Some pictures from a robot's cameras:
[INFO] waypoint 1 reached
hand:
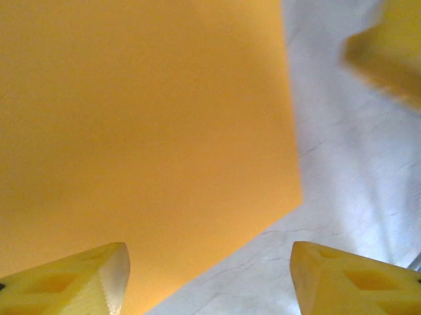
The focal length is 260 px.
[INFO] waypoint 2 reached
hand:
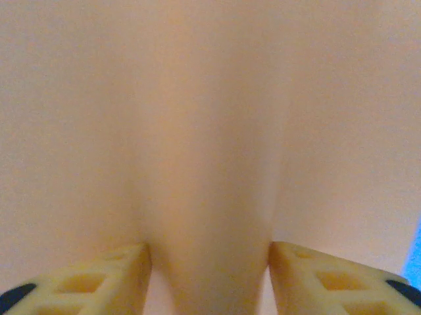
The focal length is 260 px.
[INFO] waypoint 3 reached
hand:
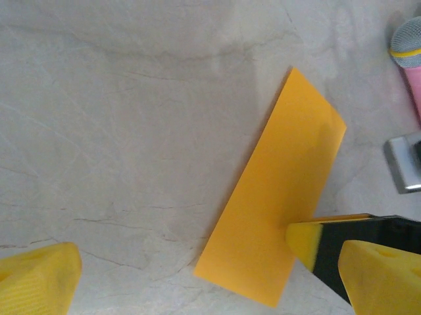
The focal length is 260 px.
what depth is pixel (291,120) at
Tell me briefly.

Estimated at 24.1cm.

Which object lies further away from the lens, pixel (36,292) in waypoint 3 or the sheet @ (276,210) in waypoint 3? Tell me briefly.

That's the sheet @ (276,210) in waypoint 3.

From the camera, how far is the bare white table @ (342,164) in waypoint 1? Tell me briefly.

That's 25.3cm.

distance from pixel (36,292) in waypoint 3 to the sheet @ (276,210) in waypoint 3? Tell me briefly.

approx 19.5cm

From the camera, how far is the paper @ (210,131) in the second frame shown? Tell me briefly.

Estimated at 8.1cm.

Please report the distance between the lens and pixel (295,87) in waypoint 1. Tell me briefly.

Roughly 19.8cm from the viewpoint.

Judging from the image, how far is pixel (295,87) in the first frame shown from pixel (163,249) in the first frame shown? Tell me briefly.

It's about 15.0cm.

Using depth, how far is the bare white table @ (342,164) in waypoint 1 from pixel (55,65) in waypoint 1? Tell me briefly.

Looks like 24.8cm.

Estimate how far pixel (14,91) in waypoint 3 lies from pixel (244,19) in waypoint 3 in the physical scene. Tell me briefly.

My estimate is 17.4cm.

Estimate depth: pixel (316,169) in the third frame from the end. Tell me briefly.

About 22.8cm.

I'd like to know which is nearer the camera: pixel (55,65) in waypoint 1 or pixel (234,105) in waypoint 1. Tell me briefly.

Going with pixel (55,65) in waypoint 1.

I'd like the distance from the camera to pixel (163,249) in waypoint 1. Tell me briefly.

It's roughly 14.9cm from the lens.

